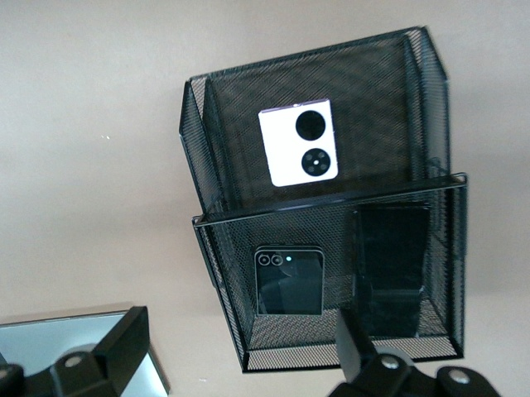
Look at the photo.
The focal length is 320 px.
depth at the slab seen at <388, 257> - 31.9 centimetres
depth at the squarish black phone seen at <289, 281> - 34.5 centimetres
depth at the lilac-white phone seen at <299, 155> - 35.1 centimetres
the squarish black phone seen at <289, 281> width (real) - 7.2 centimetres
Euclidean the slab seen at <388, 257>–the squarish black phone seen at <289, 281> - 10.5 centimetres
